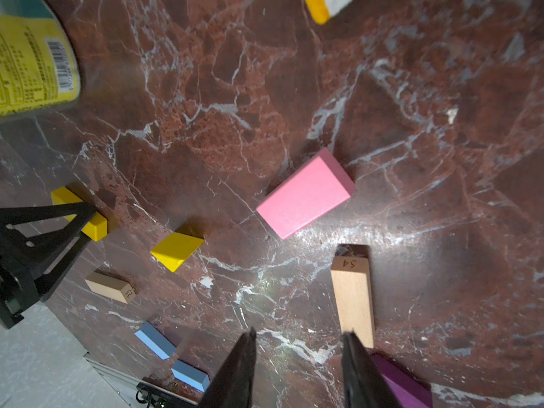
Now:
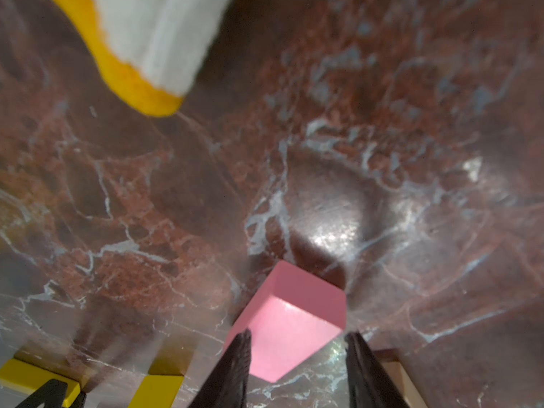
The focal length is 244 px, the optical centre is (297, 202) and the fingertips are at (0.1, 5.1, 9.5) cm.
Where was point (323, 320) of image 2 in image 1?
[340, 185]
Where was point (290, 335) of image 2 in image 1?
[310, 197]
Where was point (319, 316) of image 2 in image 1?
[339, 182]
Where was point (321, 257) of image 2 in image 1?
[350, 153]
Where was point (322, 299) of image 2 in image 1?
[342, 177]
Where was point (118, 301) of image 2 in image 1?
[195, 153]
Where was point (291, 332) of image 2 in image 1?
[313, 194]
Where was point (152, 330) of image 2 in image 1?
[204, 187]
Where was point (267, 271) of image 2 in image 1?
[311, 154]
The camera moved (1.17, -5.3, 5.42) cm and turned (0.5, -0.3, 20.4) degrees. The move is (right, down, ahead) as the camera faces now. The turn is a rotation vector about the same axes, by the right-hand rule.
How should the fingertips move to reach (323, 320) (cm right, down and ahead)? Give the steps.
Same point in image 1: (340, 185)
Lens distortion: small
Corrected for the turn = (340, 185) rotated by (-0.5, 0.3, -20.4) degrees = (333, 173)
Shift in y = 173 - 320 = -147 px
Pixels from centre = 173 - 202 = -29 px
Depth = (focal length * move down - pixels from centre * move ahead) / shift = (244 * (-5.3) - (-29) * 5.42) / (-147) = (-1293.2 - (-157.18)) / (-147) = -1136.02 / (-147) = 7.7 cm
Right of the camera ≈ 0.8 cm
Down from the camera ≈ 3.5 cm
Offset = (right, down, depth) - fingertips = (0.8, 3.5, 7.7) - (0.1, 5.1, 9.5) = (0.7, -1.6, -1.8) cm
Between the fingers? no
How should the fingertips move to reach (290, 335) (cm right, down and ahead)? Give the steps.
Same point in image 1: (310, 197)
Lens distortion: small
Corrected for the turn = (310, 197) rotated by (-0.5, 0.3, -20.4) degrees = (309, 195)
Shift in y = 195 - 335 = -140 px
Pixels from centre = 195 - 202 = -7 px
Depth = (focal length * move down - pixels from centre * move ahead) / shift = (244 * (-5.3) - (-7) * 5.42) / (-140) = (-1293.2 - (-37.94)) / (-140) = -1255.26 / (-140) = 9.0 cm
Right of the camera ≈ -0.3 cm
Down from the camera ≈ 4.6 cm
Offset = (right, down, depth) - fingertips = (-0.3, 4.6, 9.0) - (0.1, 5.1, 9.5) = (-0.4, -0.5, -0.5) cm
Between the fingers? yes
